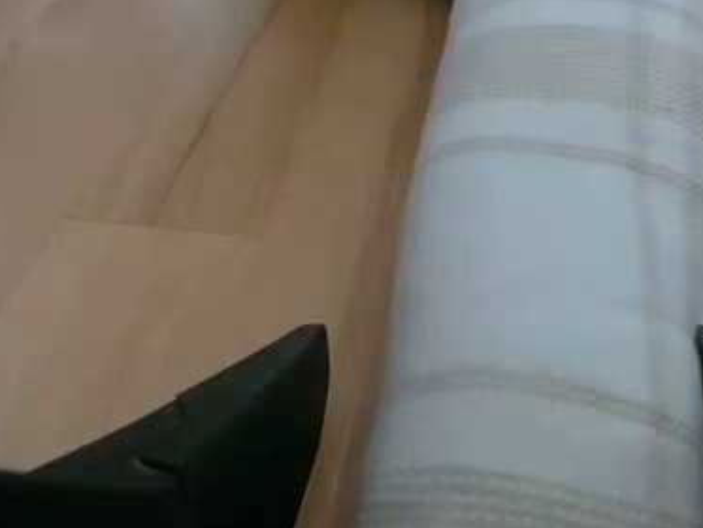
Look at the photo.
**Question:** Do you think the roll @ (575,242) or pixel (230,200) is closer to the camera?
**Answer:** In this photo, of the roll @ (575,242) and pixel (230,200), the one closer to the camera is the roll @ (575,242).

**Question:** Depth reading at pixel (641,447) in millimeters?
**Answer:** The distance between the lens and pixel (641,447) is 82 mm.

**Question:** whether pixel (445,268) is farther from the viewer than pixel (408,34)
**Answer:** nope

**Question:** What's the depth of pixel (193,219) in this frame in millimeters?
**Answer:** In camera coordinates, pixel (193,219) has a depth of 146 mm.

